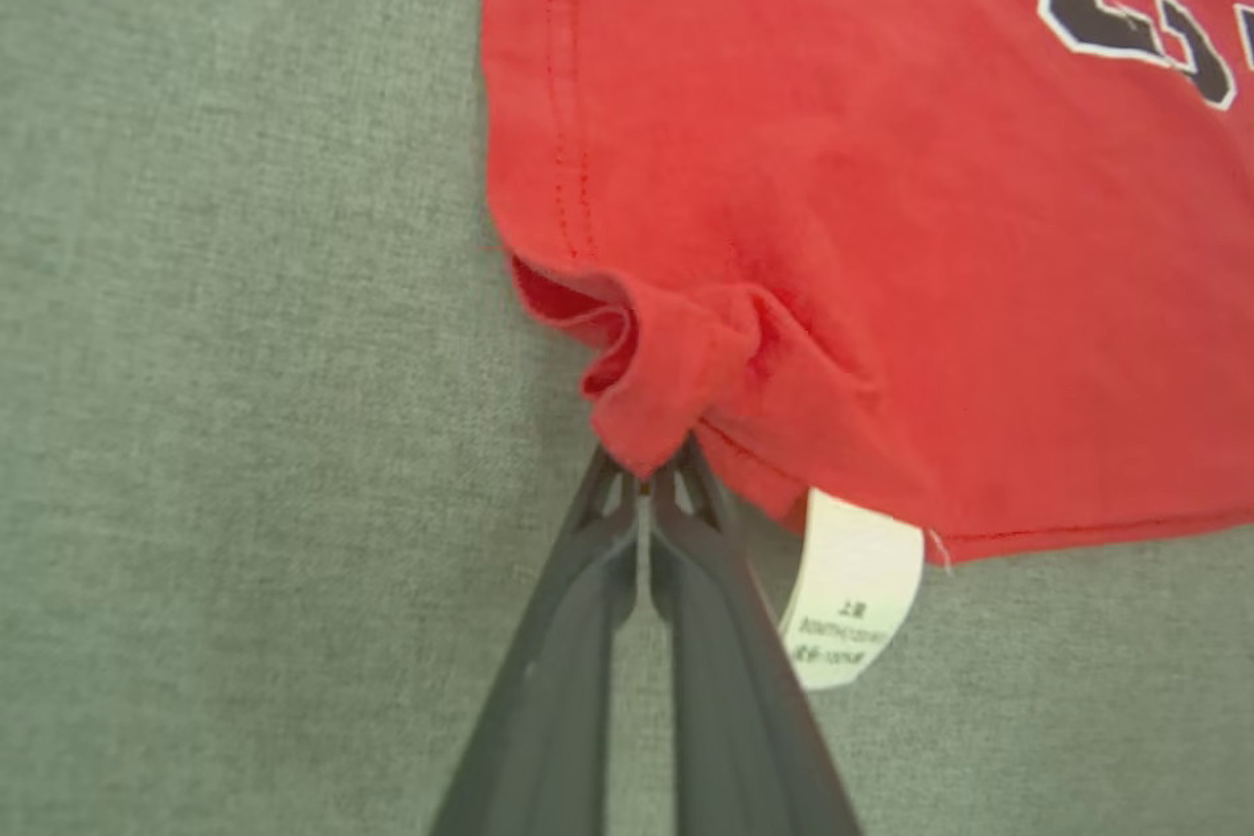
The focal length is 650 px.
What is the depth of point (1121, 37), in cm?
16.8
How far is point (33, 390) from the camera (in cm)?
8.9
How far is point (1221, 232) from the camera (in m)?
0.164
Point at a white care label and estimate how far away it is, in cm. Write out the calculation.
Pixel: (852, 589)
Edges: (831, 688), (871, 511)
Apparent size = sqrt((871 - 831)**2 + (688 - 511)**2) = 181 px
Physical size ~ 2.9 cm
Distance = focal length * physical size / apparent size = 650 * 2.9 / 181 = 10.4 cm
